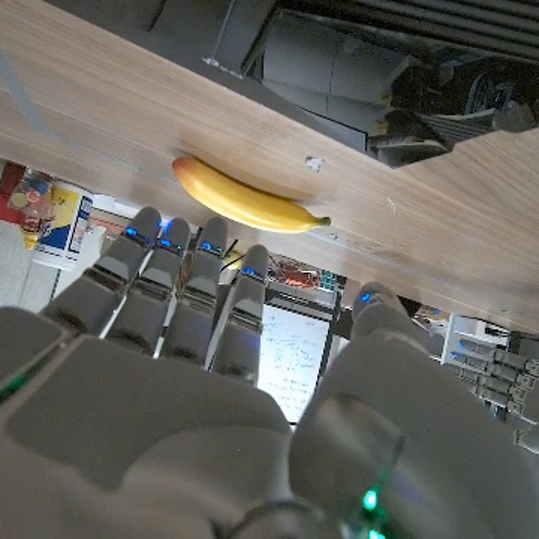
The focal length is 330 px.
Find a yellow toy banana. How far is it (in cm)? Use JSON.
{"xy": [246, 204], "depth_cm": 38.7}
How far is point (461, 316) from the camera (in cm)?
100.8
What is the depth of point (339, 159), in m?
0.278
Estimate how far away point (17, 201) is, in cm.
81.1
